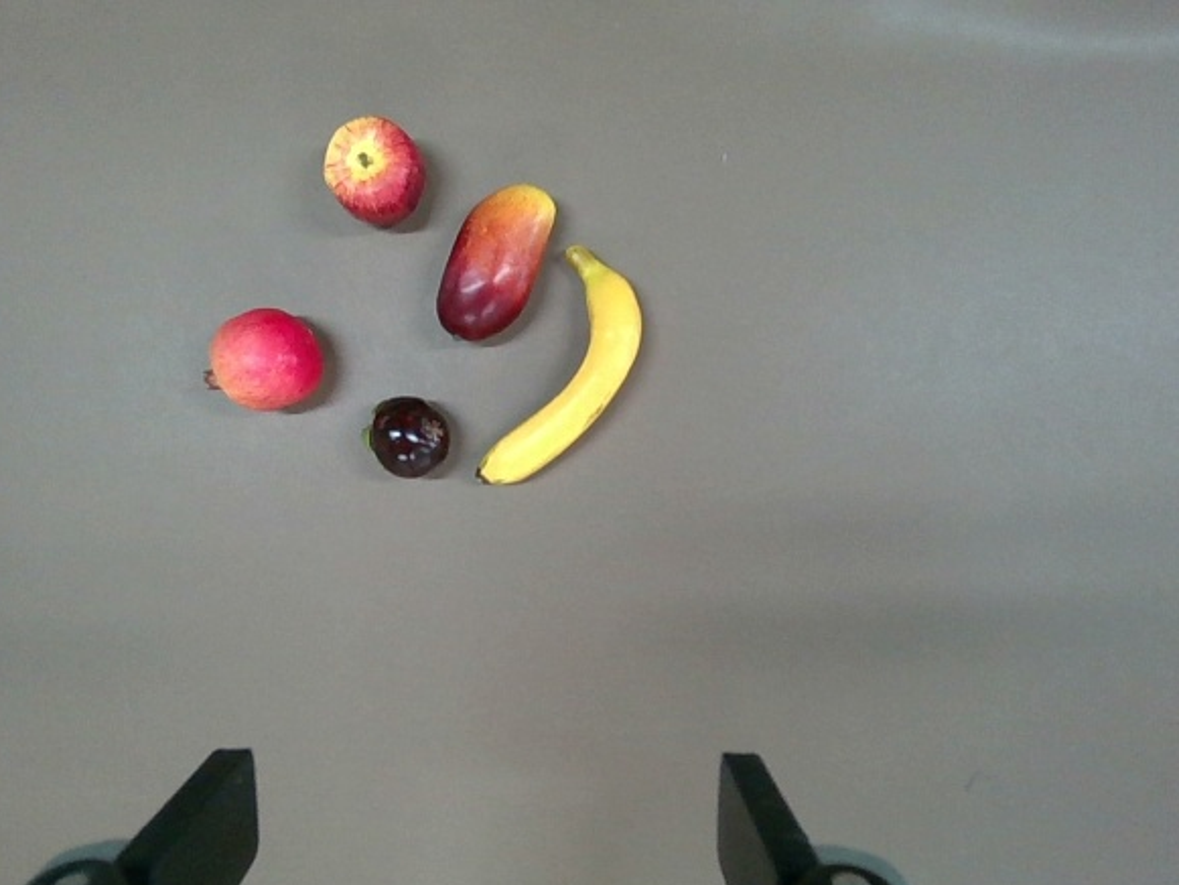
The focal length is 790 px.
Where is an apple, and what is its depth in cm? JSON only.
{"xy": [374, 167], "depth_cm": 55.0}
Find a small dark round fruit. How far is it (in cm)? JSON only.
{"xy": [404, 435], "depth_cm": 57.5}
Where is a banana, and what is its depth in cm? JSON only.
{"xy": [559, 425], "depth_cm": 57.9}
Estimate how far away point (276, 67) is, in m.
0.606
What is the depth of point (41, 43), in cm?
61.2
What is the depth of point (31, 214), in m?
0.624
